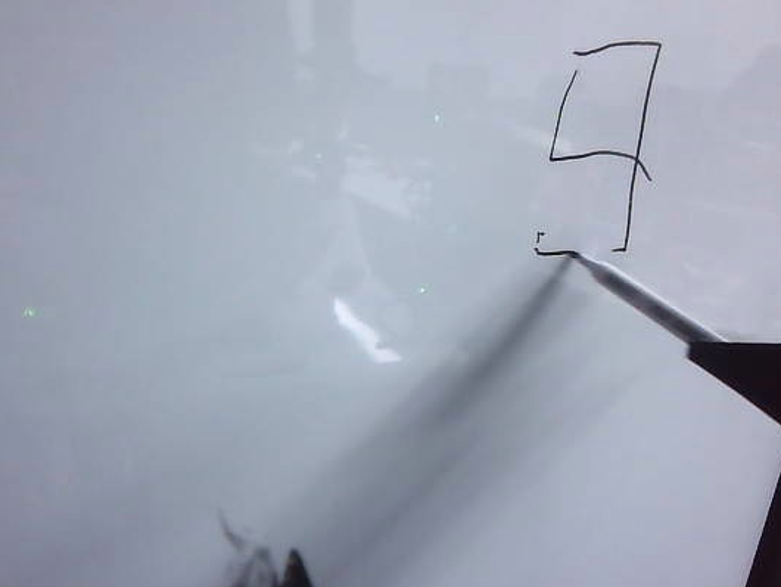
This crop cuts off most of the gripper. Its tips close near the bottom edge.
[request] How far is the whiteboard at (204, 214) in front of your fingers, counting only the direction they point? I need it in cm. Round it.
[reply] 26
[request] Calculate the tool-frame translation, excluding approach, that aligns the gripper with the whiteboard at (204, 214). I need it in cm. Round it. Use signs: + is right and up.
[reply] (-6, -5)
